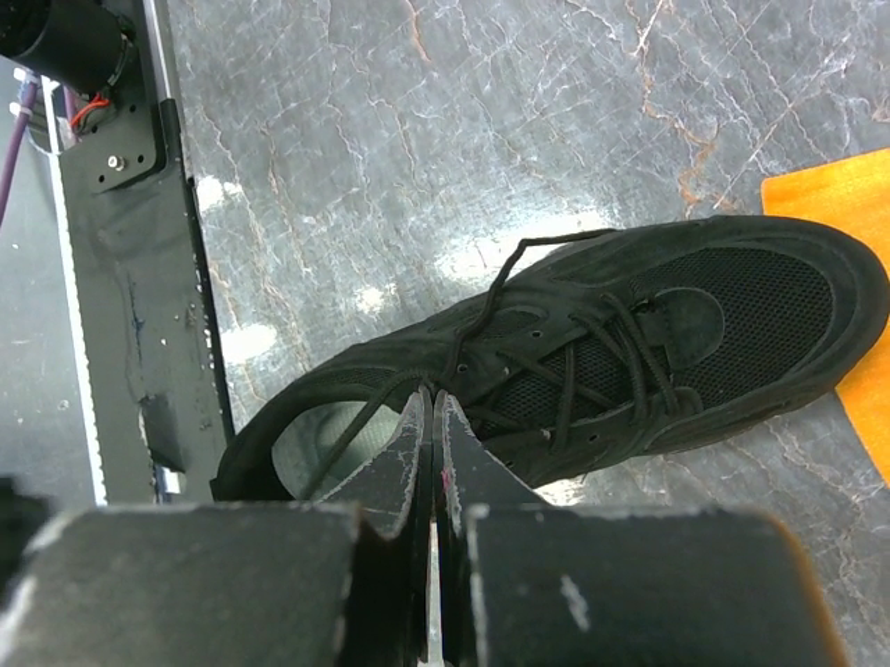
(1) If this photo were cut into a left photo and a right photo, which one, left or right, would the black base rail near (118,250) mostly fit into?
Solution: Left.
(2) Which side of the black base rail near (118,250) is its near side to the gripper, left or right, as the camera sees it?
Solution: Right.
